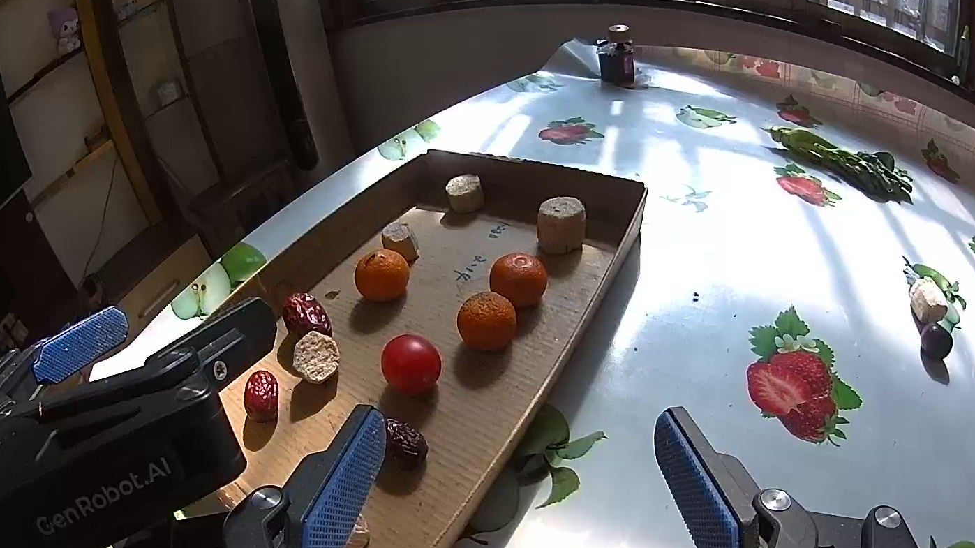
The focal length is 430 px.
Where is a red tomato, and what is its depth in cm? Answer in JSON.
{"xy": [412, 364], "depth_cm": 19.7}
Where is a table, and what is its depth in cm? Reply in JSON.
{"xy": [700, 246], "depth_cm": 28.7}
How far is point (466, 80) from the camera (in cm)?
150.4
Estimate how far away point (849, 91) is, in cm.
45.9
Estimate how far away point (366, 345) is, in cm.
24.1
